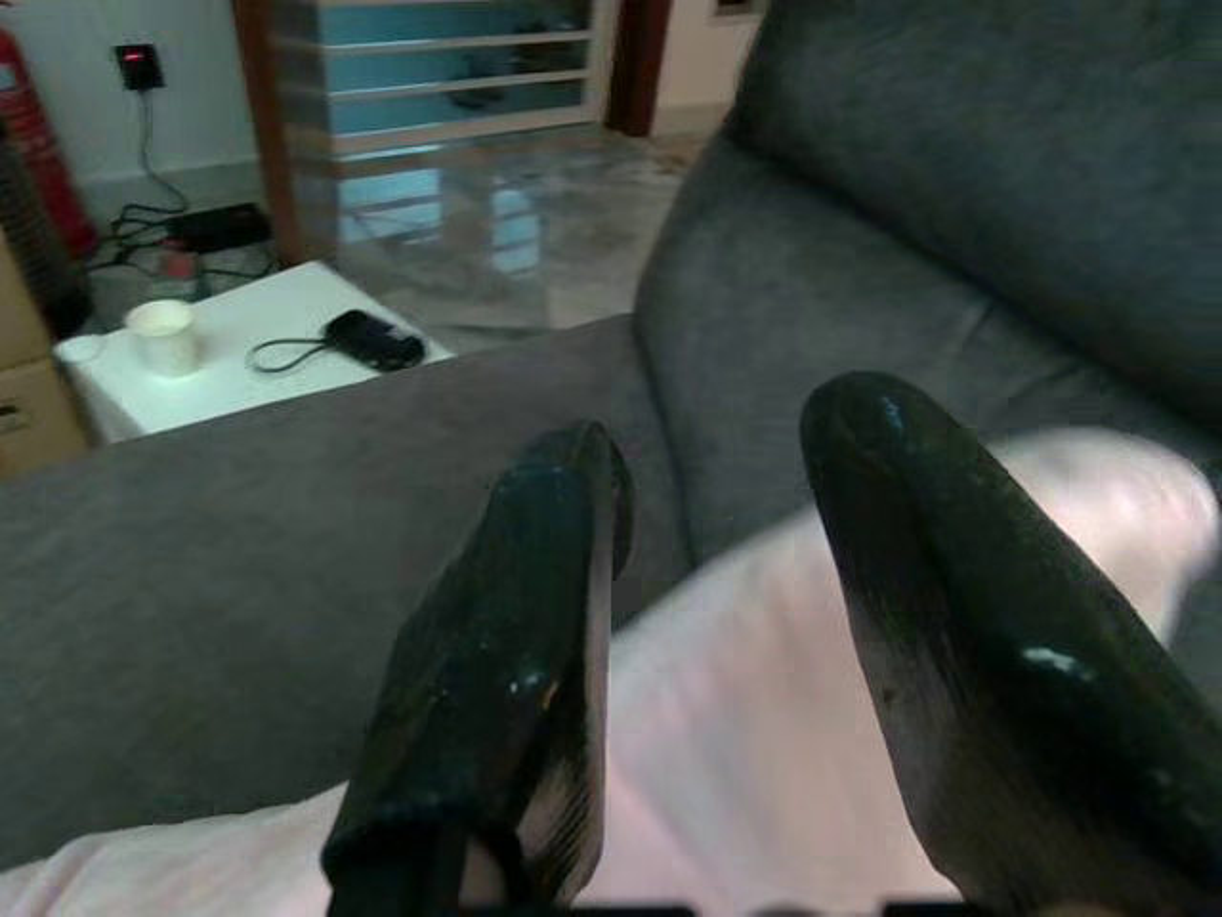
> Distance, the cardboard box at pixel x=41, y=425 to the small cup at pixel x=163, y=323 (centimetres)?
36.1 centimetres
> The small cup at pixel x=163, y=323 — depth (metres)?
0.889 metres
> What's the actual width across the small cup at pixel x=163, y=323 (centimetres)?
6.3 centimetres
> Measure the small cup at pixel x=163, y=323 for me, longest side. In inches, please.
3.7 inches
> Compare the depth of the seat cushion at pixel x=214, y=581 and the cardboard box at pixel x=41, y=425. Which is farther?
the cardboard box
